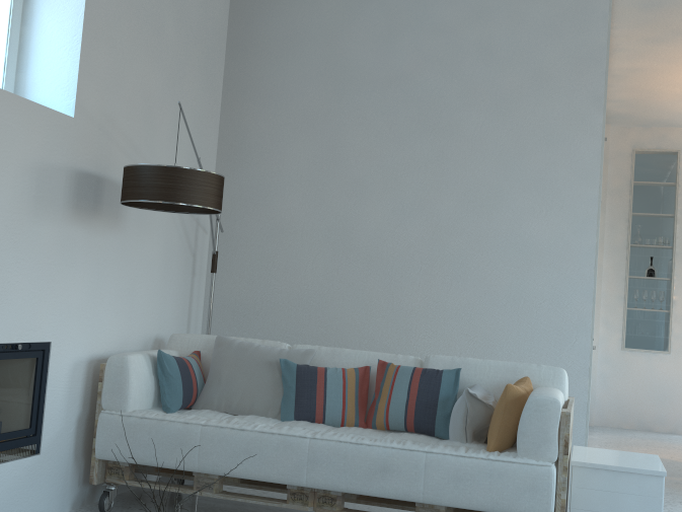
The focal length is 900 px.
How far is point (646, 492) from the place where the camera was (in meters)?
3.73

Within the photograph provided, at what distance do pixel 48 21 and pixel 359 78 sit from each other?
2.20 m

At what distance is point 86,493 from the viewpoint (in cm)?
441

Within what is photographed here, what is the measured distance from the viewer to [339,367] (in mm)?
4633

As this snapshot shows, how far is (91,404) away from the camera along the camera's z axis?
14.4 feet

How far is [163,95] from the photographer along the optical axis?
16.1ft

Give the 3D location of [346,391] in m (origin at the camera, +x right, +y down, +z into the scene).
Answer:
(0.02, 0.66, 4.42)

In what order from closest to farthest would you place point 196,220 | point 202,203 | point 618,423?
point 202,203 < point 196,220 < point 618,423

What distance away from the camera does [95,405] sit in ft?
14.6

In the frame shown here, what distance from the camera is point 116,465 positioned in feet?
14.2

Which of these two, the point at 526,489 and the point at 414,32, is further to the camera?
the point at 414,32

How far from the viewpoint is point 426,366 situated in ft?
14.8

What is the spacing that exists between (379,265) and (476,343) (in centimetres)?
77

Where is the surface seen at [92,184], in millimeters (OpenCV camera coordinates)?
(-1186, -344, 4282)

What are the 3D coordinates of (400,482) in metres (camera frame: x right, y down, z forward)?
(0.25, 0.96, 3.83)

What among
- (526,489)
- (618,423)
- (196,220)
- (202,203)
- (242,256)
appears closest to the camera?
(526,489)

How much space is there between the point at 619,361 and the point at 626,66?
11.4 feet

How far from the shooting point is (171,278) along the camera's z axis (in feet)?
16.9

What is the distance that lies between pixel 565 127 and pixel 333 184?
1486mm

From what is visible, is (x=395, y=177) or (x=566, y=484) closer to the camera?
(x=566, y=484)

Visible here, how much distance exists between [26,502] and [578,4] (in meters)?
4.13

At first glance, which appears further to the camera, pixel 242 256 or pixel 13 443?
pixel 242 256

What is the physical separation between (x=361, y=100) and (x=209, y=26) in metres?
1.07
